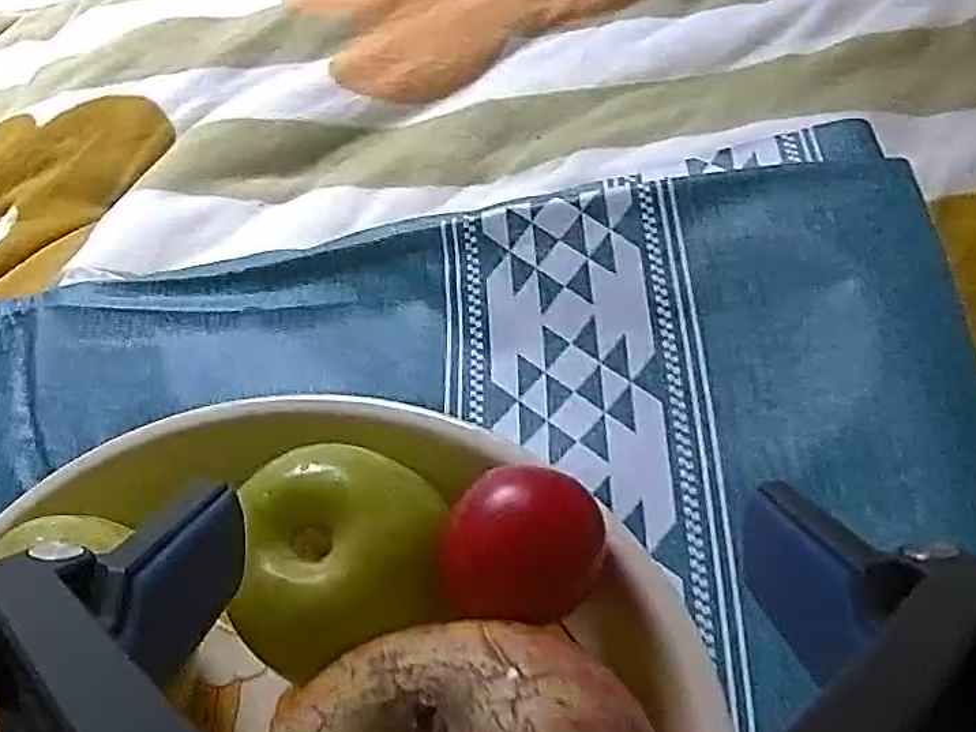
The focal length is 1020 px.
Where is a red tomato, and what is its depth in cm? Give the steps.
Position in the image: (525, 543)
Edges: (442, 535), (605, 552)
Size in pixels = sqrt((605 - 442)**2 + (552 - 535)**2) = 164 px
Physical size ~ 3.1 cm
Distance = focal length * physical size / size in pixels = 1020 * 3.1 / 164 = 19.3 cm
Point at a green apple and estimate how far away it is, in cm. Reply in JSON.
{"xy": [330, 533], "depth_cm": 19.4}
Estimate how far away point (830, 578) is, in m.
0.104
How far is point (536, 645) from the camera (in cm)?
16.2
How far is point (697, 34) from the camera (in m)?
0.664
